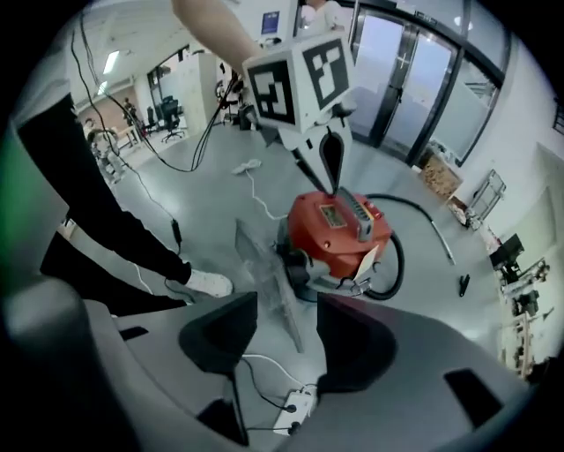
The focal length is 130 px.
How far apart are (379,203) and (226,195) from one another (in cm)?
125.9

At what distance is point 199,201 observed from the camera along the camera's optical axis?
858 millimetres

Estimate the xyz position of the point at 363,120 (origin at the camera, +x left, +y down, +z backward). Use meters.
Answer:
(-1.307, -1.780, -1.666)

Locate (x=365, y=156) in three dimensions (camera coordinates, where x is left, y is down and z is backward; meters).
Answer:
(-1.134, -1.001, -1.583)

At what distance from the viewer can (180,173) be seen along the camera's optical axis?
3.418ft

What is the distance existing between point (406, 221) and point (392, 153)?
1774 millimetres

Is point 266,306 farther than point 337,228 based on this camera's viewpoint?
Yes

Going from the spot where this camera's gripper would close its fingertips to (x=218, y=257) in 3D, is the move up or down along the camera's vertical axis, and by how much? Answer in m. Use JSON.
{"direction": "down", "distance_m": 0.106}

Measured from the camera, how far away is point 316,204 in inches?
11.33

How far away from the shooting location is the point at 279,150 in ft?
4.367

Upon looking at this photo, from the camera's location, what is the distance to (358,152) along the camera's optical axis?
164.0 centimetres

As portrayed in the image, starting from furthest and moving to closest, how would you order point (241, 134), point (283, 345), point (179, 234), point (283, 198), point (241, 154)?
point (241, 134), point (241, 154), point (283, 198), point (179, 234), point (283, 345)

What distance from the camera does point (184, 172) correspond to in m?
1.049

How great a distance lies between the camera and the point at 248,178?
3.330 feet

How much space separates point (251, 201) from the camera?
88.3cm

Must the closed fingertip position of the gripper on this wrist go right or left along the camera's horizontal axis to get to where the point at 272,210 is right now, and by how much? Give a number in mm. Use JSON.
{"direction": "left", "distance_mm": 72}

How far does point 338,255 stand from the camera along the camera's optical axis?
23.3cm

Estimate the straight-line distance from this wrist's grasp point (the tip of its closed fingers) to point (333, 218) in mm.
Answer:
205

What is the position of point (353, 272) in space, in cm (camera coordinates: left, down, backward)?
(-14.5, 9.4, -25.5)

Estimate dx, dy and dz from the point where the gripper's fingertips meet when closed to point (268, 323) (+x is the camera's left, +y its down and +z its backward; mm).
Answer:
(65, 367, -401)

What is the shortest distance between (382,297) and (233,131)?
248.1 centimetres

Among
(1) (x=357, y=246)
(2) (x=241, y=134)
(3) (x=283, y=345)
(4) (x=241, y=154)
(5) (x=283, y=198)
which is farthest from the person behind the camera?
(2) (x=241, y=134)

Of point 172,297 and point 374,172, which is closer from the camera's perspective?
point 172,297

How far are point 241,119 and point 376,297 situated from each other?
2.523 meters

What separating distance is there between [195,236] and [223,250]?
0.219 meters

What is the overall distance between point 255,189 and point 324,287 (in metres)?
0.847
